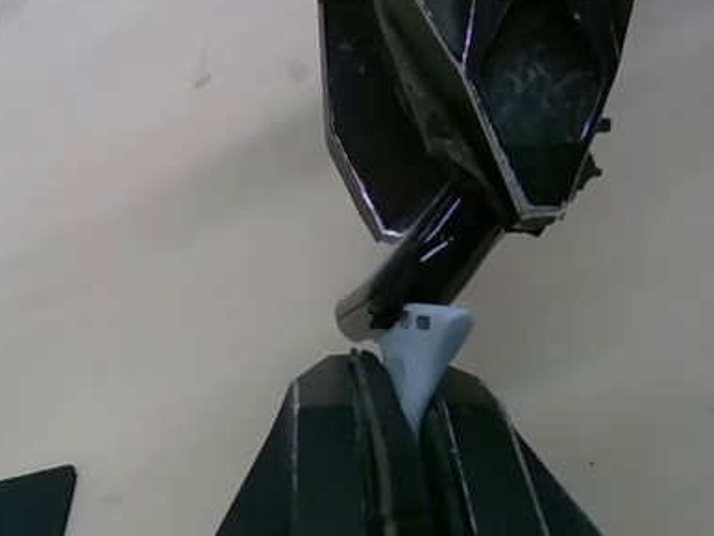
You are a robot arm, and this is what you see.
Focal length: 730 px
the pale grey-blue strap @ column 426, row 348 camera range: 3.1 inches
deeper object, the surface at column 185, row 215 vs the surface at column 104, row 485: the surface at column 185, row 215
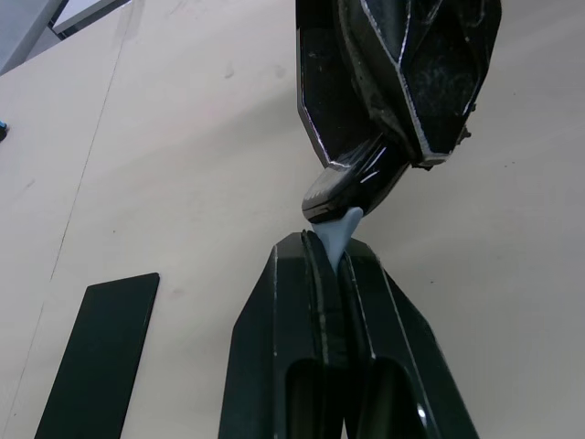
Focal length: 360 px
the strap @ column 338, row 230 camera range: 3.0 inches
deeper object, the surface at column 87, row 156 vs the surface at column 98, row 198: the surface at column 87, row 156
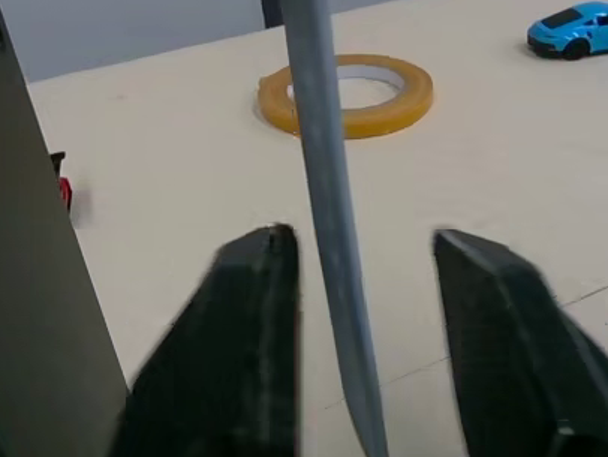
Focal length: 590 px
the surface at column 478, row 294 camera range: 3.1 inches
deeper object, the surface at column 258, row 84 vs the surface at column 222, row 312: the surface at column 258, row 84
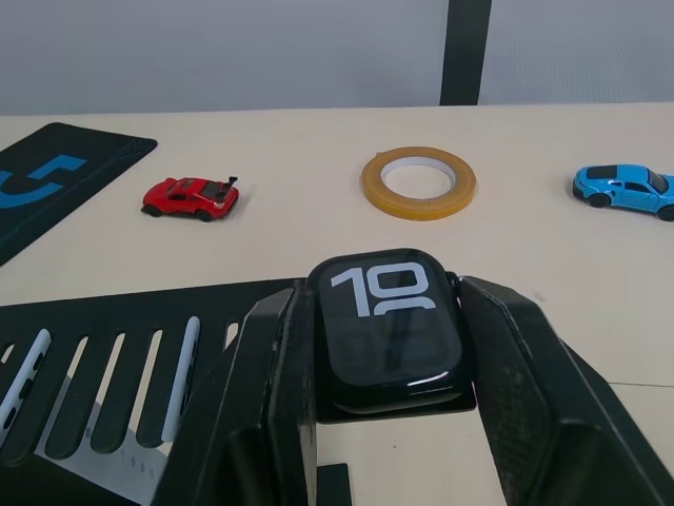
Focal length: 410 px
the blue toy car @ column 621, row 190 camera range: 14.8 inches
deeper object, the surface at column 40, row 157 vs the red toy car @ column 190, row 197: the surface at column 40, row 157
